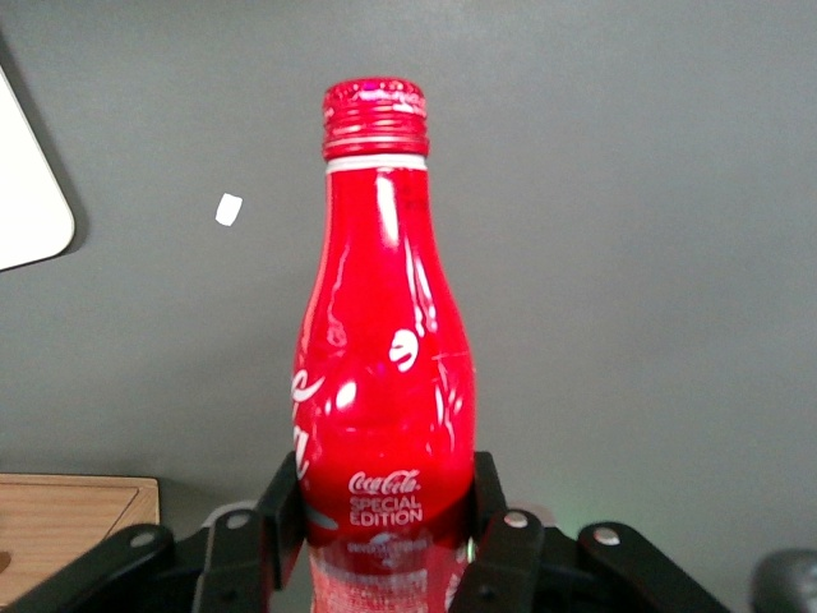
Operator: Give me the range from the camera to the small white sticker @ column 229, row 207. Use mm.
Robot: 473
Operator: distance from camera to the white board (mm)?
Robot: 457
